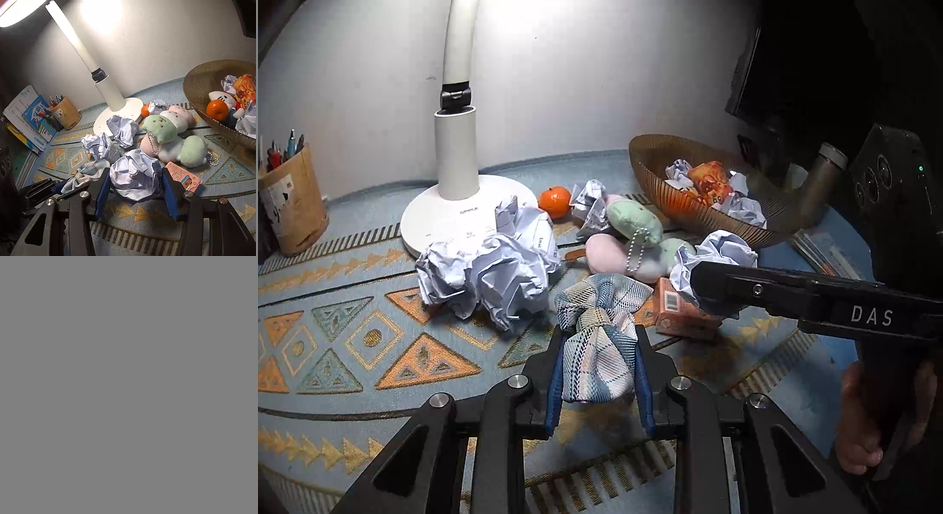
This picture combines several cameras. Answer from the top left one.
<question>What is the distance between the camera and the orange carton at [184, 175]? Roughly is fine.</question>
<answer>14 cm</answer>
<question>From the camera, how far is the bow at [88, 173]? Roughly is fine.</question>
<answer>15 cm</answer>
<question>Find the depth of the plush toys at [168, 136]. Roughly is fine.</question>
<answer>16 cm</answer>
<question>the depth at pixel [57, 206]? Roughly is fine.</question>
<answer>6 cm</answer>
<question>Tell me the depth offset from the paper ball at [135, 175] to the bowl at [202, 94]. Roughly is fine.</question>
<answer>13 cm</answer>
